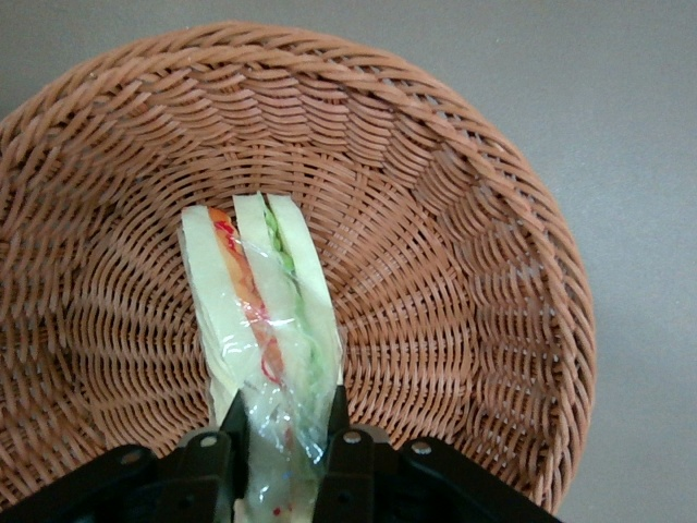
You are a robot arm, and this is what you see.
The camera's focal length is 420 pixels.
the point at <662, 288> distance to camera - 23.0 centimeters
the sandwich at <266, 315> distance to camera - 15.0 centimeters
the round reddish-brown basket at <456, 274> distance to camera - 21.5 centimeters
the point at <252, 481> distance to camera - 13.3 centimeters
